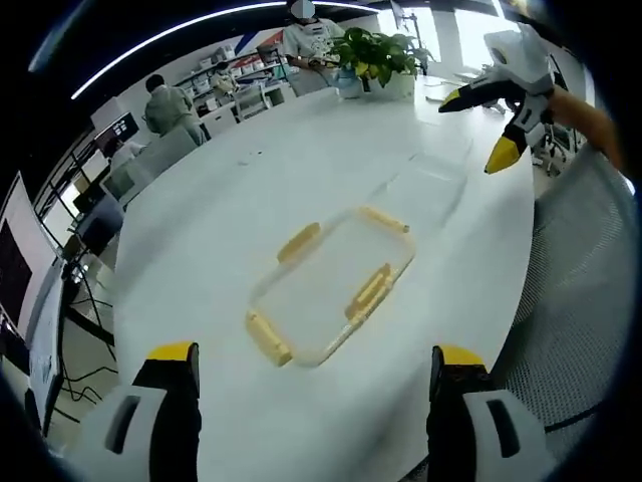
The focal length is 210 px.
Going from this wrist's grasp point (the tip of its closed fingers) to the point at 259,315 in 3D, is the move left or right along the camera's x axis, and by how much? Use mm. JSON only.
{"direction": "left", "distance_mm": 55}

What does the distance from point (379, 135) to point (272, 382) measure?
0.50 m

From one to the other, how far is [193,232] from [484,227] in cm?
46.4

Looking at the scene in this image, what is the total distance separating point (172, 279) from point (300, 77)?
176.9cm

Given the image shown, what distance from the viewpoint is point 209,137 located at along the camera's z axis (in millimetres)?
2296

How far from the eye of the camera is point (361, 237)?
0.803 feet

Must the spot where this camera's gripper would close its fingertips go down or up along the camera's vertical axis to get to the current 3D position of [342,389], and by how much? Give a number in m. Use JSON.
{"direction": "down", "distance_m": 0.066}

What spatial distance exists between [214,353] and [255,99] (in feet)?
11.06

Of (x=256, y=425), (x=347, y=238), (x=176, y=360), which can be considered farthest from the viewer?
(x=347, y=238)

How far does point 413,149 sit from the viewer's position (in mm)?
356

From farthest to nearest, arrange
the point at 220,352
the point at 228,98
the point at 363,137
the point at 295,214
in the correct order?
the point at 228,98
the point at 363,137
the point at 295,214
the point at 220,352

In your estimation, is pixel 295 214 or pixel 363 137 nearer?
pixel 295 214

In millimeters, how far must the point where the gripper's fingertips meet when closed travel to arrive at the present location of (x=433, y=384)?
77

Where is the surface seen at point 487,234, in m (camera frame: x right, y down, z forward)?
(0.211, -0.018, 0.203)

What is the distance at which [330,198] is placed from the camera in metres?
0.30

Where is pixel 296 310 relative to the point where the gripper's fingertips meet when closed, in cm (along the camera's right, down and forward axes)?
(-1.9, 1.1, 8.1)

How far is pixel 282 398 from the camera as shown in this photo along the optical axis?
151mm

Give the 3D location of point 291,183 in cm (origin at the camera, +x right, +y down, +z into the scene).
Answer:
(-4.7, -11.4, 35.7)

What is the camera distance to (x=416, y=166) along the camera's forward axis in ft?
1.03

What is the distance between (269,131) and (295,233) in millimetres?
540

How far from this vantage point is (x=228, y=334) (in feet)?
0.66

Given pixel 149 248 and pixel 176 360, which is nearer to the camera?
pixel 176 360

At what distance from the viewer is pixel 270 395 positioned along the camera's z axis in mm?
155

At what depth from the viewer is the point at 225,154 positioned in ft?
1.97

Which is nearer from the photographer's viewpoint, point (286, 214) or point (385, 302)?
point (385, 302)

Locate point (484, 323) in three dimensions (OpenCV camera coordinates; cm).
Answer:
(15.8, 7.1, 14.6)

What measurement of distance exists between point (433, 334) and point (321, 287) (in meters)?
0.12
